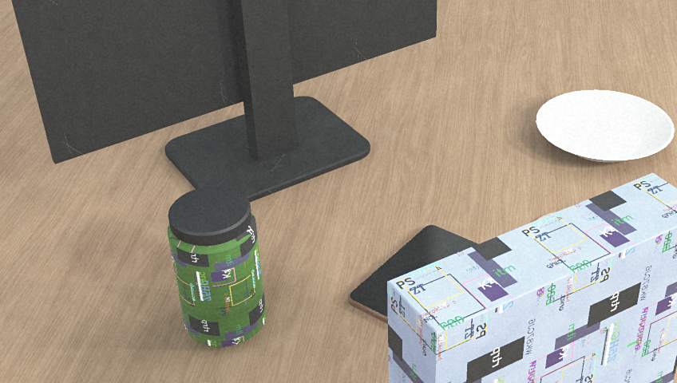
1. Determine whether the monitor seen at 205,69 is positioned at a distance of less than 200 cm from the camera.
Yes.
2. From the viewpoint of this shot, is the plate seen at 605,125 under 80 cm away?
No.
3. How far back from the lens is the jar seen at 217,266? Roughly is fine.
Around 86 cm.
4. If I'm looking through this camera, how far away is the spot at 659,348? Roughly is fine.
Around 66 cm.
